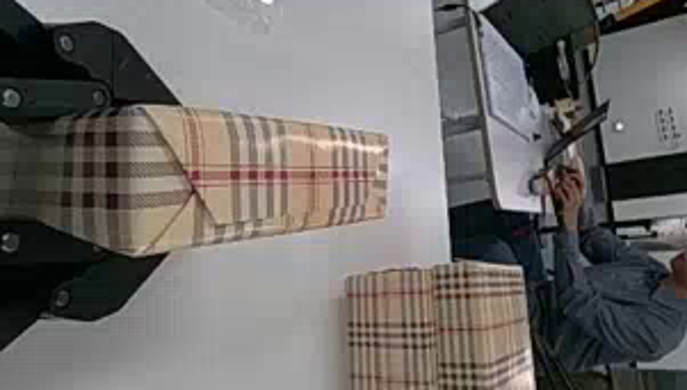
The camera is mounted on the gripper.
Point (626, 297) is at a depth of 153 centimetres.
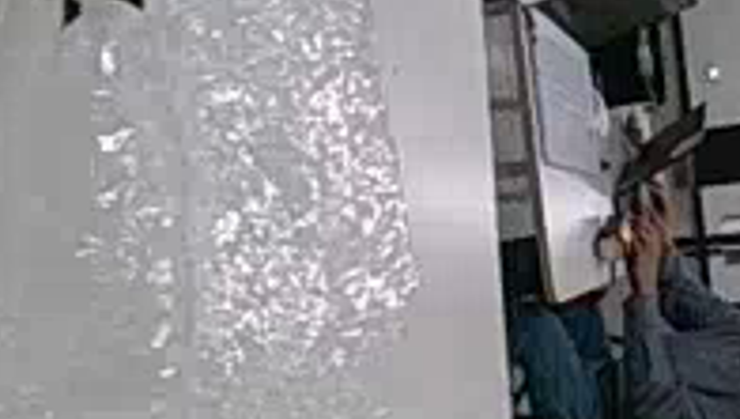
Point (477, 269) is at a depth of 62 centimetres.
